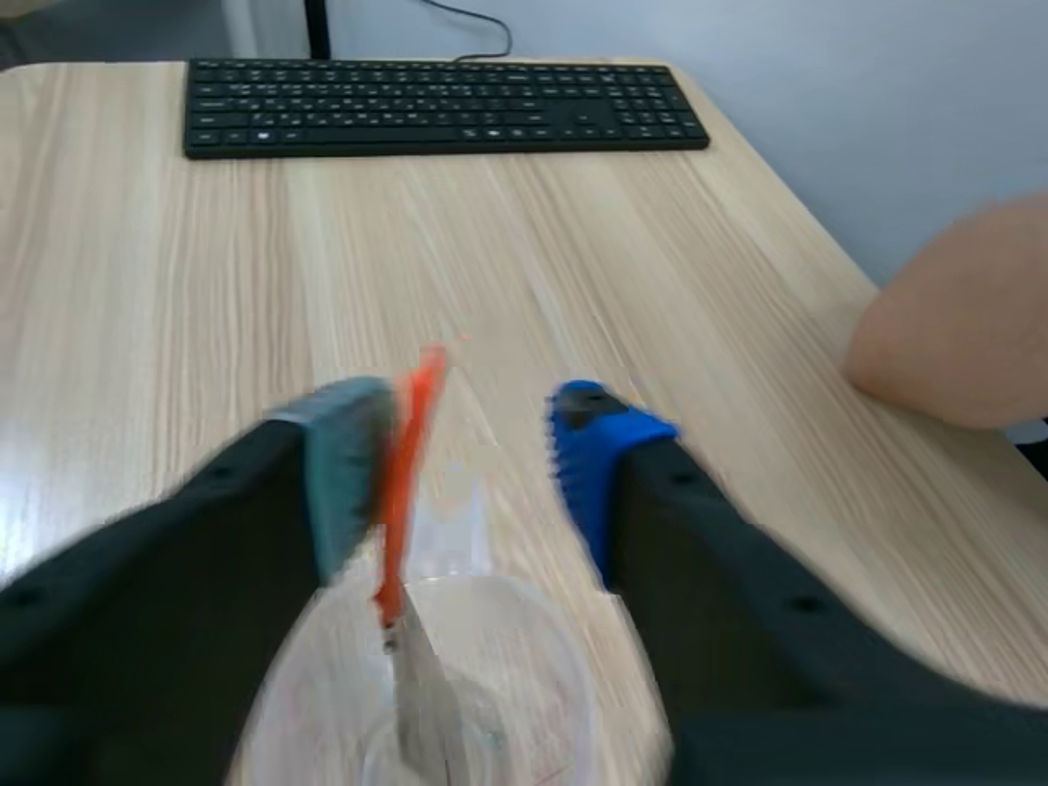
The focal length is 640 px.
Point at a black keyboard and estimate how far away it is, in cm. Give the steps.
Location: (442, 107)
Edge pixels: (185, 109), (691, 109)
Apparent size = 691 - 185 = 506 px
Actual size ≈ 41.1 cm
Depth = focal length * actual size / apparent size = 640 * 41.1 / 506 = 52.0 cm
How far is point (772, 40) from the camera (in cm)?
60.0
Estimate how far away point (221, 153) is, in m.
0.449
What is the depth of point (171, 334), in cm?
35.4
